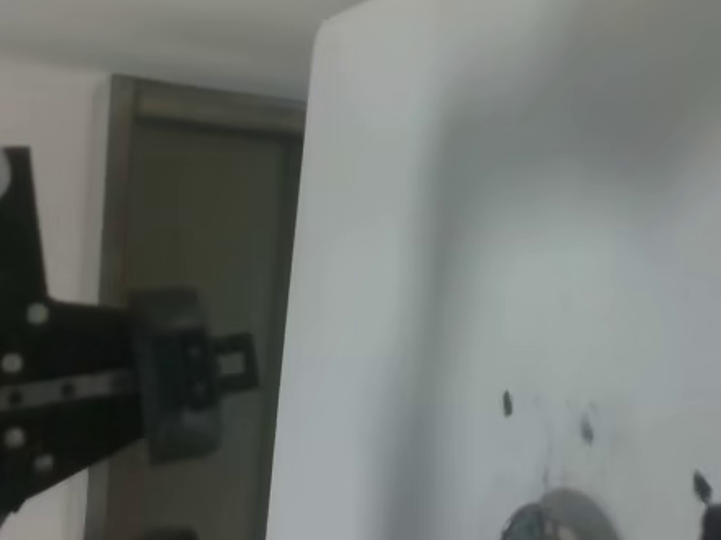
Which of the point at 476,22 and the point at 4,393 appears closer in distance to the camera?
the point at 4,393

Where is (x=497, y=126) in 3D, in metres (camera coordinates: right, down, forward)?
(0.062, -0.065, 0.456)

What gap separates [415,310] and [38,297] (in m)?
0.284

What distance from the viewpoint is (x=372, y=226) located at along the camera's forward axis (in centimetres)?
60.0

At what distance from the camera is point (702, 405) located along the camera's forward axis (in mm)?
290

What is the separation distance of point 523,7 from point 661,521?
0.239 metres

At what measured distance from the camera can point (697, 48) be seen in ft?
1.059

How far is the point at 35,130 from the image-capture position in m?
0.876

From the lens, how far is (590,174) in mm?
375

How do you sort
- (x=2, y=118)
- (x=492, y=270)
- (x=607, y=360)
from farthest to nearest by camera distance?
(x=2, y=118)
(x=492, y=270)
(x=607, y=360)

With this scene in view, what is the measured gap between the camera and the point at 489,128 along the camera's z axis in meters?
0.463

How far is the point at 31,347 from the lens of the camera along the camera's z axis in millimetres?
260

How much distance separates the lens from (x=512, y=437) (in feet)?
1.311

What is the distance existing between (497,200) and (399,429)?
0.146m

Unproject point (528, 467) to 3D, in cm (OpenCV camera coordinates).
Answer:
(6.5, 7.7, 38.2)

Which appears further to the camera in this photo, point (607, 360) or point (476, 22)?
point (476, 22)

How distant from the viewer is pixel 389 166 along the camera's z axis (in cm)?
58.3

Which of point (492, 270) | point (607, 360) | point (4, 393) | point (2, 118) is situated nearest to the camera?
point (4, 393)

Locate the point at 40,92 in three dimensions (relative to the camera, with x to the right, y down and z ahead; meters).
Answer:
(-0.272, -0.151, 0.879)

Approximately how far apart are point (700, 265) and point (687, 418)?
4.7 centimetres

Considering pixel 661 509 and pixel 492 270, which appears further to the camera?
pixel 492 270

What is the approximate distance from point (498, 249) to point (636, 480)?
0.148 metres

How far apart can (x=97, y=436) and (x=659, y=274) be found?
7.01 inches
